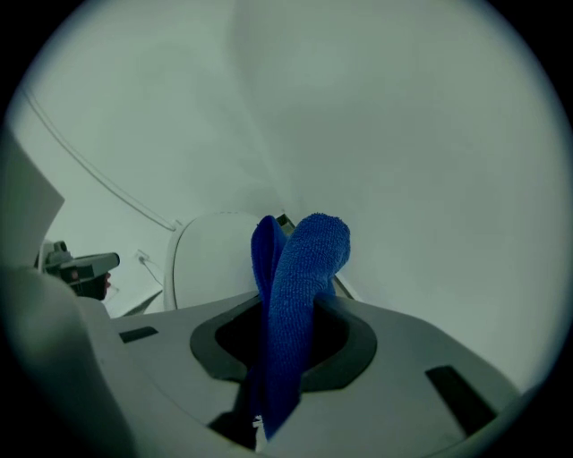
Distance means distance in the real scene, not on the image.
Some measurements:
The estimated distance from pixel 290,351 to pixel 208,156 is 0.67 metres.
Pixel 225,141 and pixel 248,298 are 0.63 metres apart.
The 3D distance between pixel 198,154 and pixel 179,147 comes to 0.08 metres.
The additional distance from the camera to pixel 179,147, beyond pixel 290,351, is 0.35 metres.
Comparing how far pixel 198,154 and pixel 248,298 are from the camera, the nearer is pixel 248,298.
The nearer to the camera, of pixel 277,283 and pixel 225,141, is pixel 277,283.
